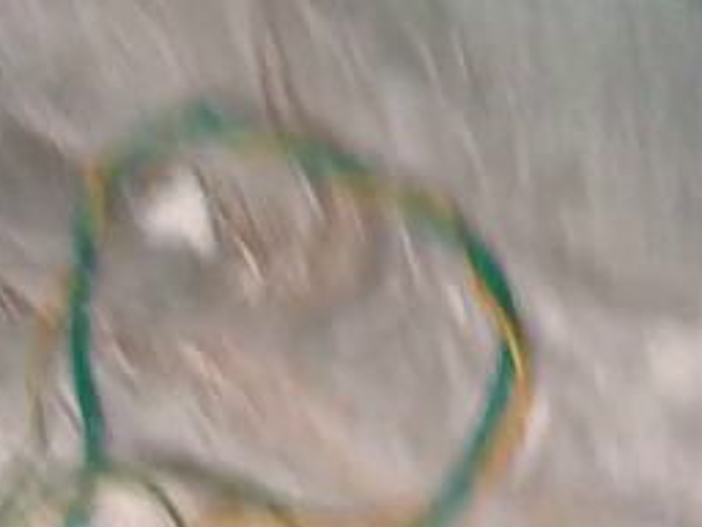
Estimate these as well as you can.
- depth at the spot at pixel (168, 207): 27.5 centimeters.
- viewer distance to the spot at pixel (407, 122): 25.3 centimeters.
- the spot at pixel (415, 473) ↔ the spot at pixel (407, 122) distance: 8.0 centimeters.
